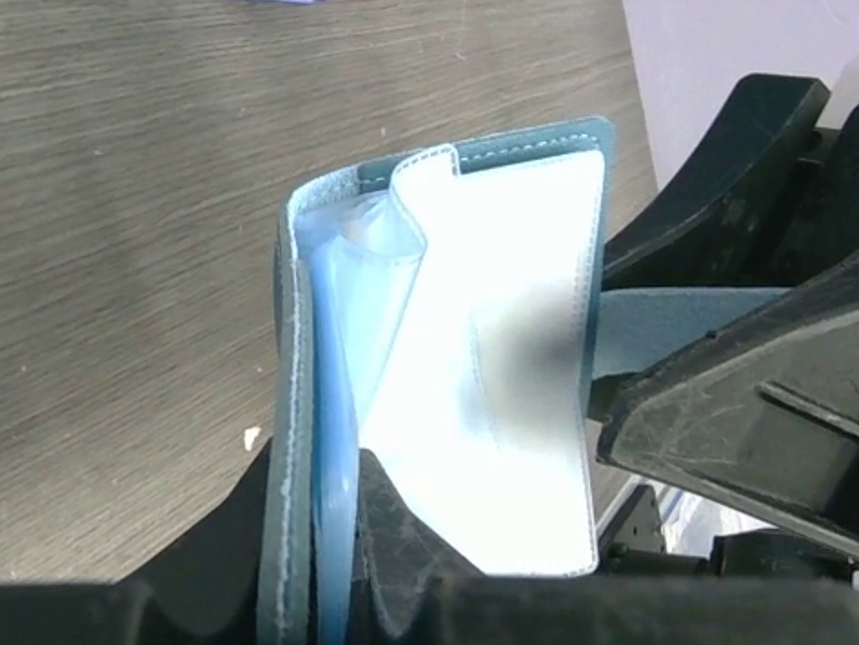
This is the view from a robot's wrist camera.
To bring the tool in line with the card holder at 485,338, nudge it right.
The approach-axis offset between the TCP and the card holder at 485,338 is 20 millimetres.
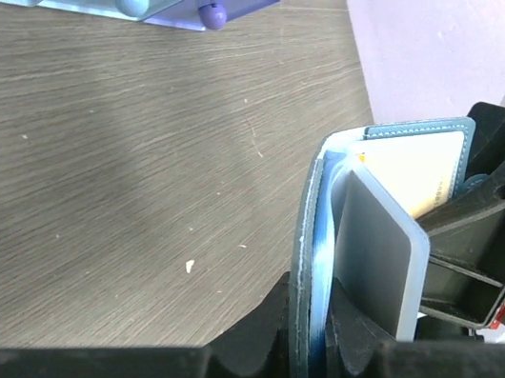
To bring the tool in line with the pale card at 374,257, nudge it right.
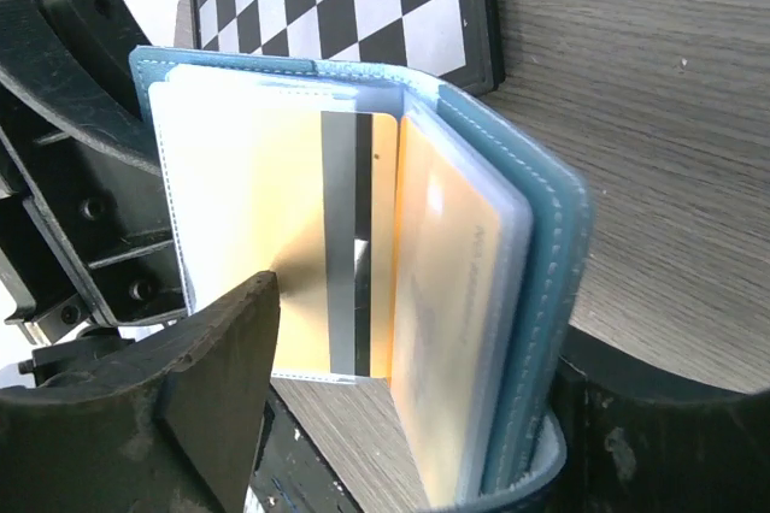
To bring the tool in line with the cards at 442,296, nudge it right.
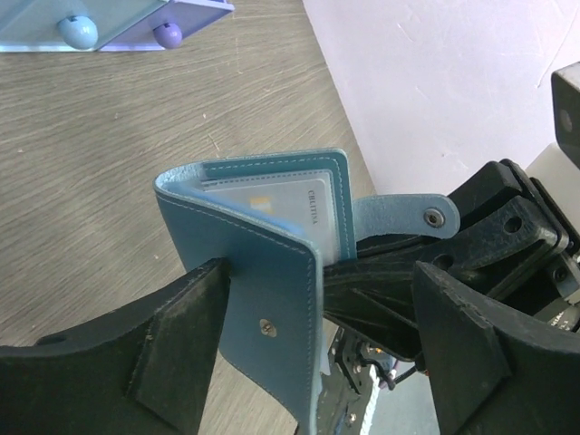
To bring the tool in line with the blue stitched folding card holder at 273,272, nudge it left.
